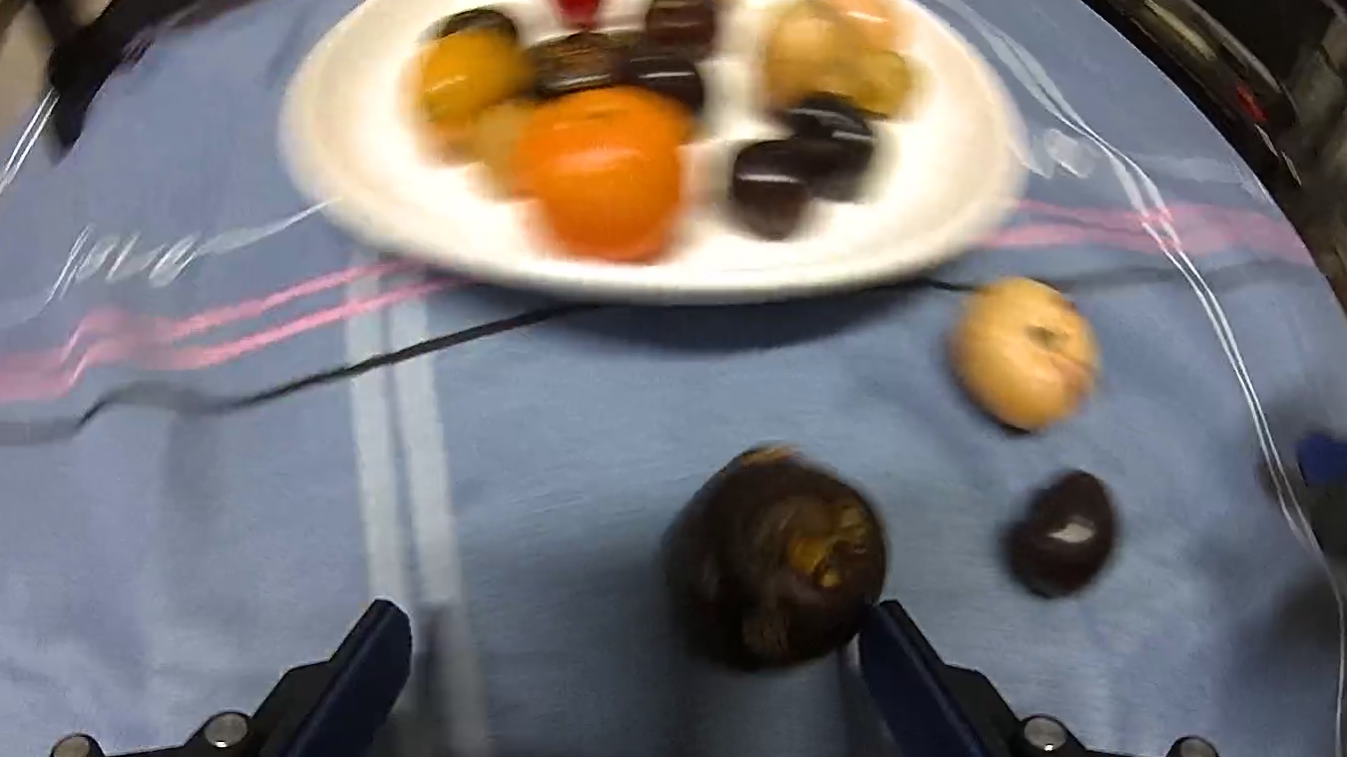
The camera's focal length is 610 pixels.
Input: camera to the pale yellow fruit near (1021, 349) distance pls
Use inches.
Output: About 5.2 in
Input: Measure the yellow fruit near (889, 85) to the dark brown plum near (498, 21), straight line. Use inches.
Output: About 5.8 in
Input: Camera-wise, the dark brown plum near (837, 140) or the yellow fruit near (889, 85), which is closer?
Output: The dark brown plum
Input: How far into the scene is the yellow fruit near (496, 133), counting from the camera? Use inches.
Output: About 6.1 in
